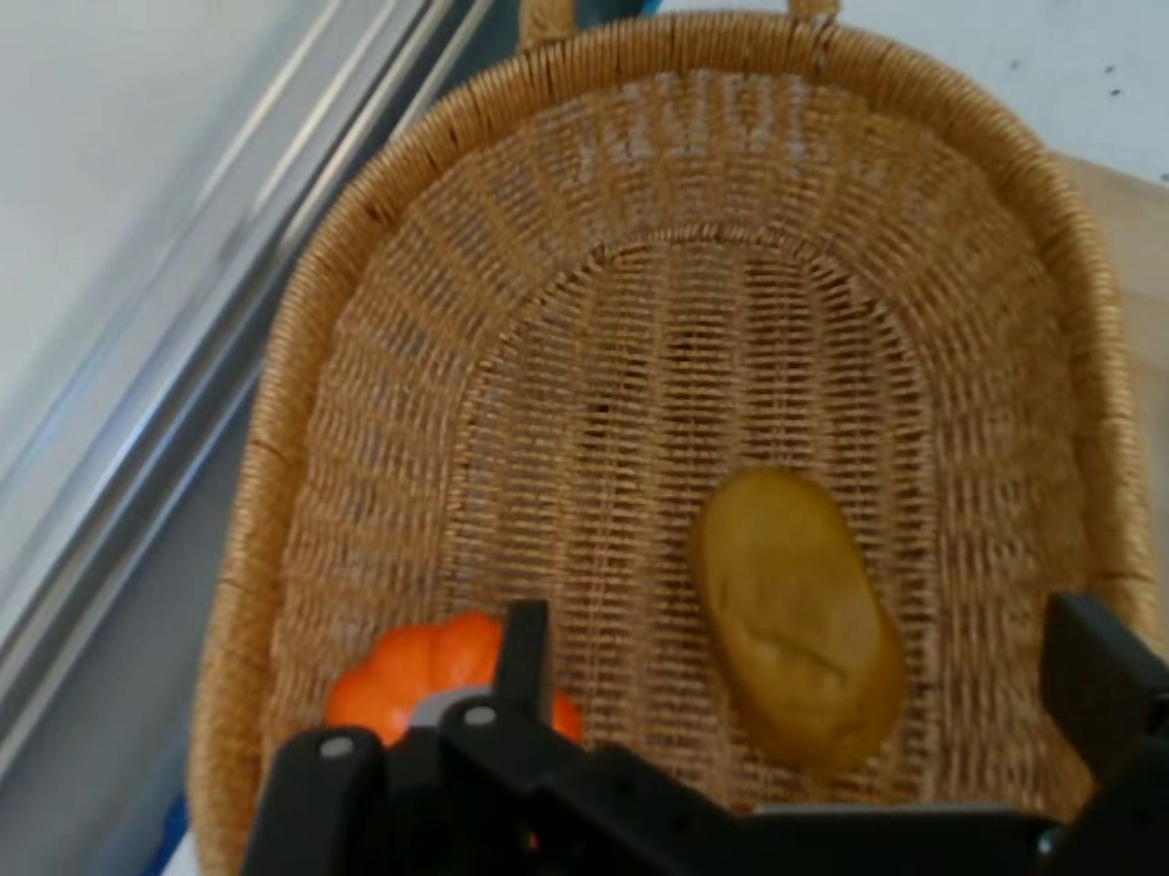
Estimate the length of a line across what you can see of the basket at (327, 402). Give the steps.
Actual span: about 26.9 cm
Edge pixels: (244, 460), (1127, 400)
Span in pixels = sqrt((1127 - 244)^2 + (460 - 400)^2) = 885 px
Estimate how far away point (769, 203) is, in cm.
42.1
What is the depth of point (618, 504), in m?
0.399
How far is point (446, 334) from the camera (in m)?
0.427
